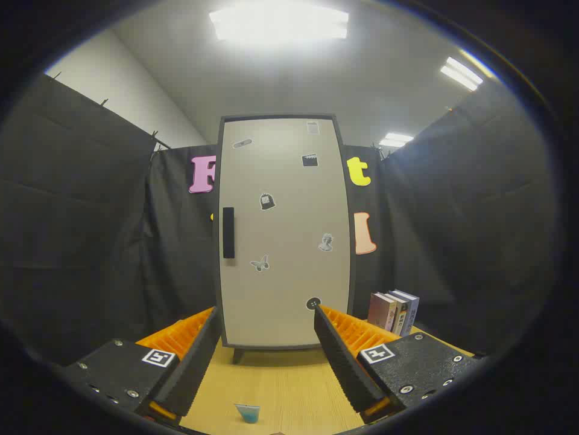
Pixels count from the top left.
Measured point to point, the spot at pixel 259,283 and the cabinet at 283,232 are 15.8 cm apart.
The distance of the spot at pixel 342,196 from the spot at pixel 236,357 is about 66.7 cm.
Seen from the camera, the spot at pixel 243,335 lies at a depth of 43.1 cm.
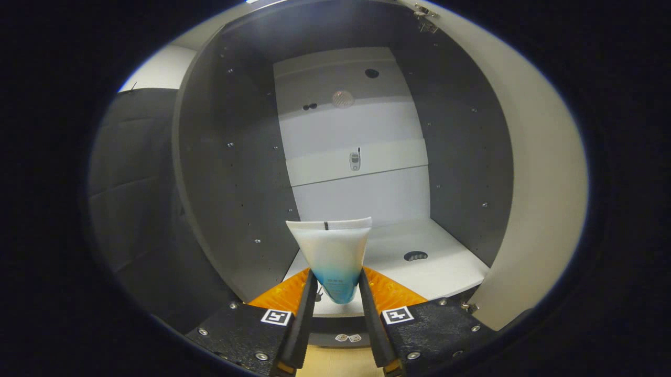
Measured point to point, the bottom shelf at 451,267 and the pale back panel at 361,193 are 27.2 cm apart.
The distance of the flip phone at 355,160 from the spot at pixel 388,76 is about 29.1 cm.
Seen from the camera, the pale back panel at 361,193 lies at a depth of 40.8 cm.
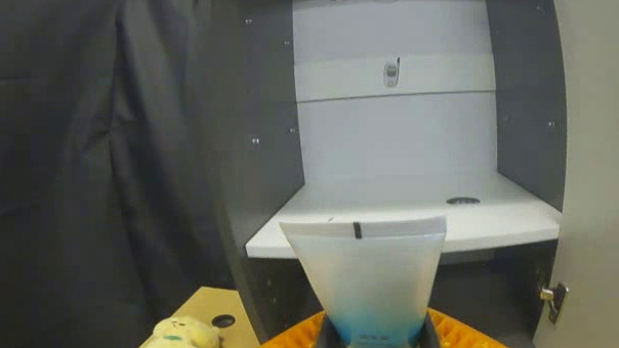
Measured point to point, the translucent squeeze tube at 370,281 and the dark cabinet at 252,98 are 32.6 cm apart.
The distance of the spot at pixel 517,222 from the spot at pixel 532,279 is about 11.8 cm.
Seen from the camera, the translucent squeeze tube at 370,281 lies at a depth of 9.9 cm.
